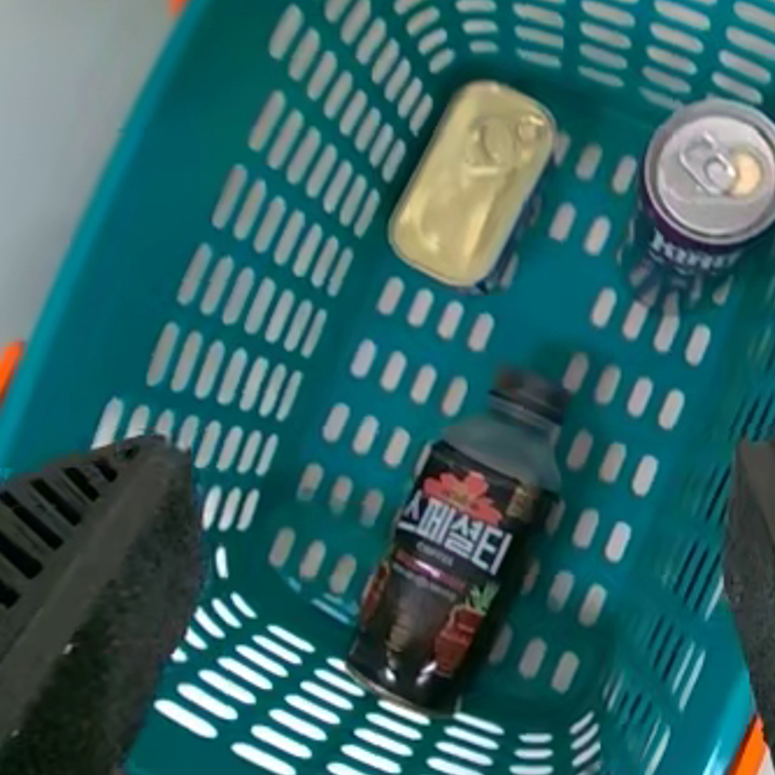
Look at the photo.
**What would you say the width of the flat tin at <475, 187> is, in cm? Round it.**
6 cm.

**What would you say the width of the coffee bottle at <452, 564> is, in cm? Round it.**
6 cm.

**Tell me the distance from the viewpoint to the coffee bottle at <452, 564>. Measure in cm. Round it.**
41 cm.

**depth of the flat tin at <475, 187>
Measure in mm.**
447 mm.

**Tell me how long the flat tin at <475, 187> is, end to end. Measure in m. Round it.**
0.10 m.

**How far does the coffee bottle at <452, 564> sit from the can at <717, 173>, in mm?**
204 mm.

